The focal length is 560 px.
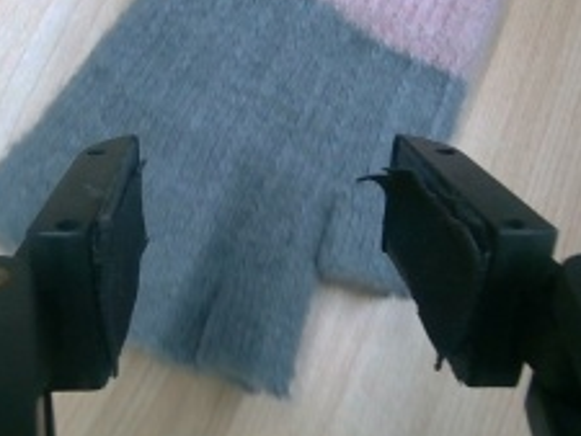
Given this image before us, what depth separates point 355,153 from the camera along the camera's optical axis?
174mm

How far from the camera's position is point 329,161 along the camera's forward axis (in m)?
0.171

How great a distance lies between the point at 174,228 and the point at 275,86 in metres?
0.054

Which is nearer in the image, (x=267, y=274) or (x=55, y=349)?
(x=55, y=349)

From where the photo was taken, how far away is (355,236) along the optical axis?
169 millimetres

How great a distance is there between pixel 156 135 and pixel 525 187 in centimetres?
11.7

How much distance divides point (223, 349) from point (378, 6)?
12.0 centimetres

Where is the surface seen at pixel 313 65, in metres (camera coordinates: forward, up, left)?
(0.175, 0.048, -0.007)

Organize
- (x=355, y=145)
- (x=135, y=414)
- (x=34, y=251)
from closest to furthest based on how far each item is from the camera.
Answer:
(x=34, y=251), (x=135, y=414), (x=355, y=145)

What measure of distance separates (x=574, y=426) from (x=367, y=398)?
0.314 feet

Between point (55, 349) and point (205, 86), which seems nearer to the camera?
point (55, 349)

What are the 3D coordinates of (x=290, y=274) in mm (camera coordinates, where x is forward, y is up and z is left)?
(163, -16, 0)

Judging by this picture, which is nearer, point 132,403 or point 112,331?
point 112,331

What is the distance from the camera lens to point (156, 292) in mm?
153

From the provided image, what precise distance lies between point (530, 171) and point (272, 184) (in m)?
0.085

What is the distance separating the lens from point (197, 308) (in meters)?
0.155

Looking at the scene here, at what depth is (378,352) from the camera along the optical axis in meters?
0.167

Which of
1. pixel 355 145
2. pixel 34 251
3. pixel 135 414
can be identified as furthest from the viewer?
pixel 355 145

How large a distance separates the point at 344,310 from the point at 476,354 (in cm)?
8.2

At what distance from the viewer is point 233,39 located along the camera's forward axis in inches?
6.71

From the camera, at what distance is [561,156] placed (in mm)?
191

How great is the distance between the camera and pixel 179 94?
0.163 m

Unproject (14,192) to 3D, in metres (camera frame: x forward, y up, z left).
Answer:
(0.147, 0.007, 0.077)
